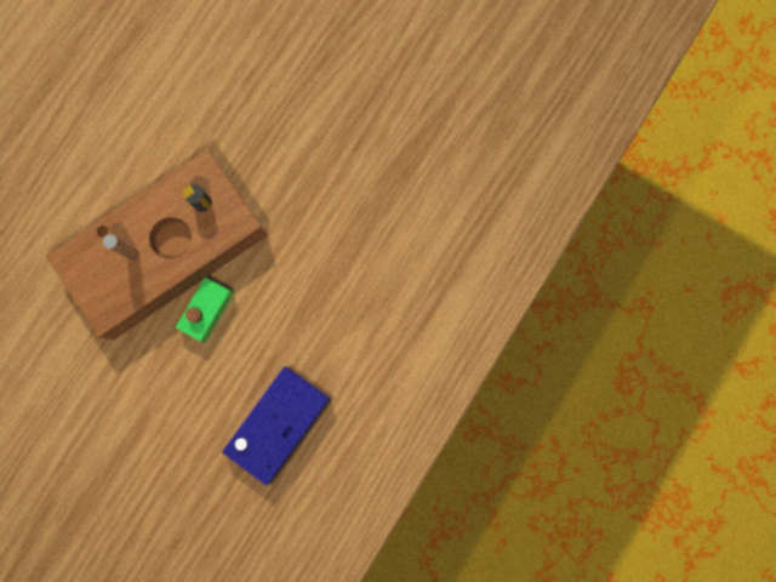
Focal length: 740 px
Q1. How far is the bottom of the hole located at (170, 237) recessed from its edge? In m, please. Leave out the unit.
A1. 0.022

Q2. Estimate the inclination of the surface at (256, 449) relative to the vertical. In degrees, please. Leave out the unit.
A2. 90

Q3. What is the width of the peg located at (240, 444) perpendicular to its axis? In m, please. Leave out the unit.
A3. 0.011

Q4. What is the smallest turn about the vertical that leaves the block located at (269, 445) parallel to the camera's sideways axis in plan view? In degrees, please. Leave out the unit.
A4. 54

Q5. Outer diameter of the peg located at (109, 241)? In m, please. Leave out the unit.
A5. 0.014

